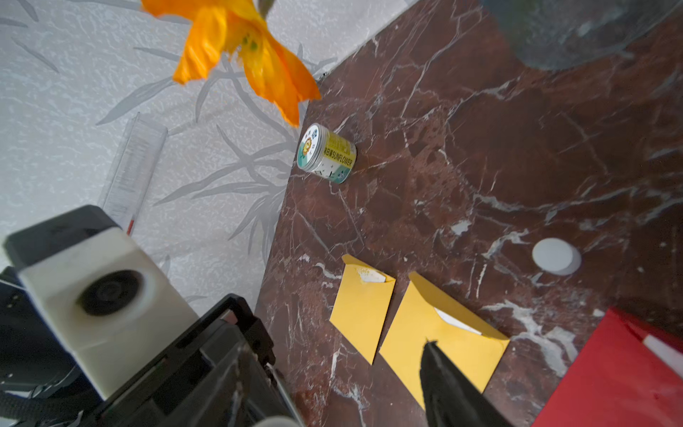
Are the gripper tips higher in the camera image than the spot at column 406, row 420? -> Yes.
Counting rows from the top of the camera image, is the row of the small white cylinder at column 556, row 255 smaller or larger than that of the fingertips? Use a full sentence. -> The row number is smaller for the small white cylinder at column 556, row 255.
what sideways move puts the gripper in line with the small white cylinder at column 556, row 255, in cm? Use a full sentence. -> Seen from the wrist camera, the small white cylinder at column 556, row 255 is offset from the fingertips by 16.5 centimetres right.
